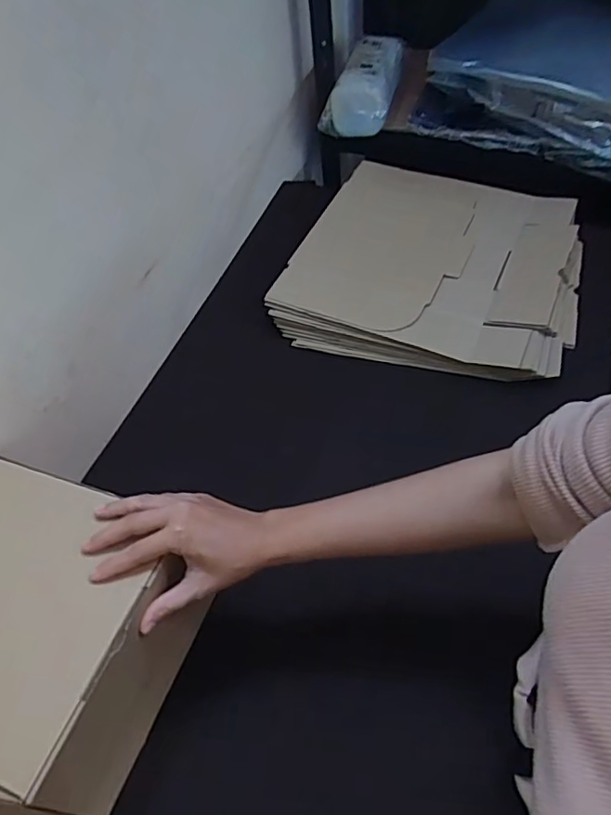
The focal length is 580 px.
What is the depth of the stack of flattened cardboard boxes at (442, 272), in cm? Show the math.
Opposite edges: (268, 289), (574, 346)
Physical size: about 43.5 cm
Size in pixels = sqrt((574 - 268)^2 + (346 - 289)^2) = 311 px
Depth = focal length * physical size / size in pixels = 580 * 43.5 / 311 = 81.1 cm
